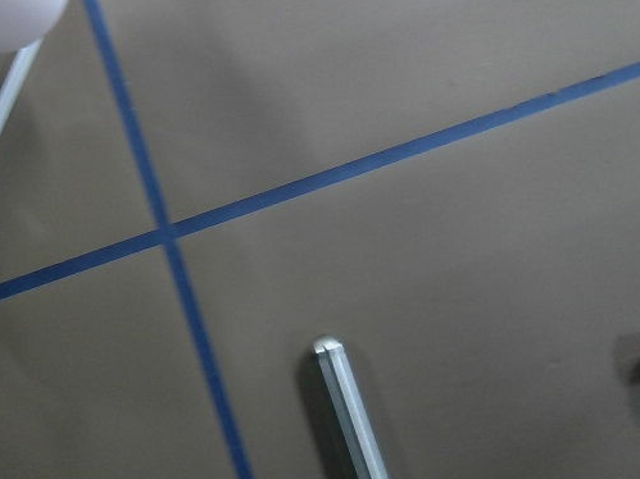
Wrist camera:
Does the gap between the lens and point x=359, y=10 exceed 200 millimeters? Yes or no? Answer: Yes.
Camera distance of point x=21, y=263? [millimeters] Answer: Around 369 millimeters.
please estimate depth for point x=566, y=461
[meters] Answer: Around 0.382 meters.
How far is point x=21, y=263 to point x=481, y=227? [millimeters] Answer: Around 293 millimeters.
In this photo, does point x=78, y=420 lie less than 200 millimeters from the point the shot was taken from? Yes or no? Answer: No.
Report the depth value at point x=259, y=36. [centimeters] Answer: Around 38.5 centimeters.
